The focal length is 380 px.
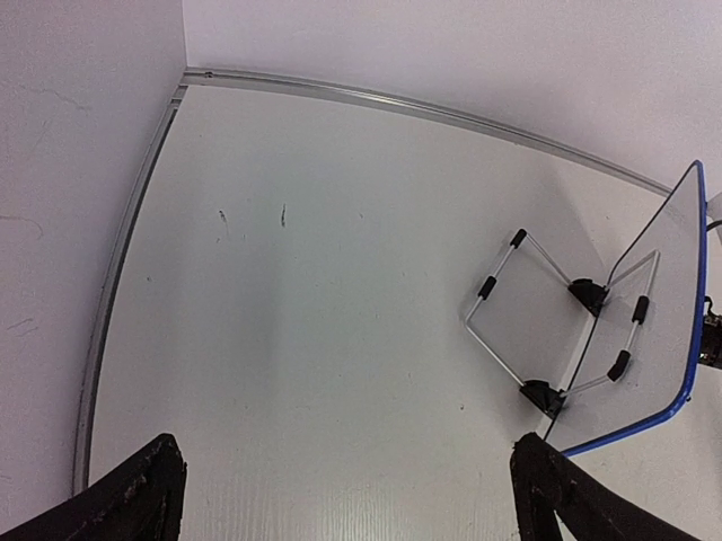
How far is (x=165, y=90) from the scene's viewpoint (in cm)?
41.8

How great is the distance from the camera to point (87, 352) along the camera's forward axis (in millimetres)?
302

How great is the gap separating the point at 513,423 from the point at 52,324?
437mm

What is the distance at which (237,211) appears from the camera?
384 millimetres

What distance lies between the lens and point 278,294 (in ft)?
1.170

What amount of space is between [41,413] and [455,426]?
36.6 cm

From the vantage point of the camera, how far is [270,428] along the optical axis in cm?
30.4

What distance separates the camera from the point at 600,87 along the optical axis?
47.0cm

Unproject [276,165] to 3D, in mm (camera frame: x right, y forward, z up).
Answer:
(-84, 419, 111)

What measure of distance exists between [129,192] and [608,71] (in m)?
0.672

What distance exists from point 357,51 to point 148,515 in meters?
0.532

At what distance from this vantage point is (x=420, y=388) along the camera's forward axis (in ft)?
1.139

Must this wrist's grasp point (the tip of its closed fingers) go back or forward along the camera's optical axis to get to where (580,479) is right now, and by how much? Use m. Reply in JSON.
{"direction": "back", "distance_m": 0.029}

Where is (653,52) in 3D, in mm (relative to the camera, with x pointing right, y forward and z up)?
(450, 387, 314)

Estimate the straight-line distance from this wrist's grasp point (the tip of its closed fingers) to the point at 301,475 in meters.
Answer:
0.241

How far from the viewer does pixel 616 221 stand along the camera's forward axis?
0.519m

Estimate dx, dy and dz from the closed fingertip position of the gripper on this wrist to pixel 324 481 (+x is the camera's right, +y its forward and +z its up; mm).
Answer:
(-24, 200, -136)

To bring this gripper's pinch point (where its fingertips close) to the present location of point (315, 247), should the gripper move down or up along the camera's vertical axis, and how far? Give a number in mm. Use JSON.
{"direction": "up", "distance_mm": 68}

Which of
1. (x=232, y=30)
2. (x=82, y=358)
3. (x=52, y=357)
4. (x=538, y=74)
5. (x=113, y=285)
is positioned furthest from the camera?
(x=538, y=74)

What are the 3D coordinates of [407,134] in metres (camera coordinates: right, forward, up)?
(0.074, 0.484, 0.170)

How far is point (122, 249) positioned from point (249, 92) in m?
0.259

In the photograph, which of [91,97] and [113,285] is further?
[113,285]

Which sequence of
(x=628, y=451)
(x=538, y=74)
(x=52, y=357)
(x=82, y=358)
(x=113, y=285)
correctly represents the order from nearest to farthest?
(x=52, y=357)
(x=82, y=358)
(x=113, y=285)
(x=628, y=451)
(x=538, y=74)

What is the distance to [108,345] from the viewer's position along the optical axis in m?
0.299

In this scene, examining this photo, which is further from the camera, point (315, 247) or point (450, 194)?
point (450, 194)

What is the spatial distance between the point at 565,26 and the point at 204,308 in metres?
0.557

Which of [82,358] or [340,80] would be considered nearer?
[82,358]
